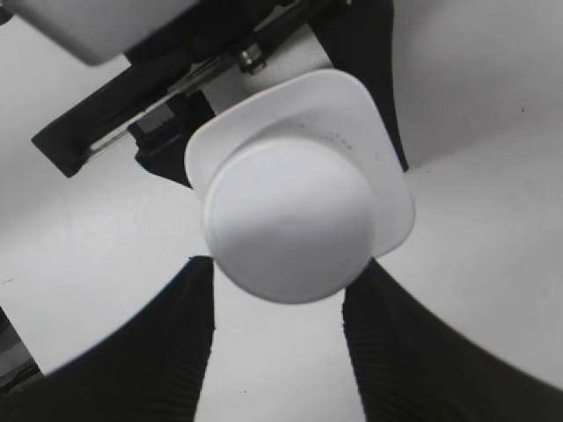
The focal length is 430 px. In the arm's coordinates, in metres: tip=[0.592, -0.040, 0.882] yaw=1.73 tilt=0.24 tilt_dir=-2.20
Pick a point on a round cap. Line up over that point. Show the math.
Round cap: pixel (287, 219)
Spot straight below the gripper: (279, 284)
Gap right in the picture: about 0.005 m
Gap up in the picture: about 0.026 m
Picture right, in the arm's axes = (cos(yaw), sin(yaw)) = (cos(1.73), sin(1.73)) = (-0.159, 0.987)
Picture up, in the arm's axes = (-sin(yaw), cos(yaw)) = (-0.987, -0.159)
Move = gap right * picture right + gap up * picture up = 0.005 * (-0.159, 0.987) + 0.026 * (-0.987, -0.159) = (-0.026, 0.001) m
Goal = tip + move = (0.592, -0.040) + (-0.026, 0.001) = (0.566, -0.039) m
Distance to move = sqrt((-0.026)^2 + 0.001^2) = 0.026 m
Lined up to begin with (within 0.02 m)? 0.026 >= 0.02, so no
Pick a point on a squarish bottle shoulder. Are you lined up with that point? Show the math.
Squarish bottle shoulder: pixel (373, 149)
Spot straight below the gripper: (279, 284)
Gap right in the picture: about 0.024 m
Gap up in the picture: about 0.038 m
Picture right, in the arm's axes = (cos(yaw), sin(yaw)) = (cos(1.73), sin(1.73)) = (-0.159, 0.987)
Picture up, in the arm's axes = (-sin(yaw), cos(yaw)) = (-0.987, -0.159)
Move = gap right * picture right + gap up * picture up = 0.024 * (-0.159, 0.987) + 0.038 * (-0.987, -0.159) = (-0.041, 0.018) m
Goal = tip + move = (0.592, -0.040) + (-0.041, 0.018) = (0.551, -0.022) m
Distance to move = sqrt((-0.041)^2 + 0.018^2) = 0.045 m
Lined up (within 0.02 m)? 0.045 >= 0.02, so no
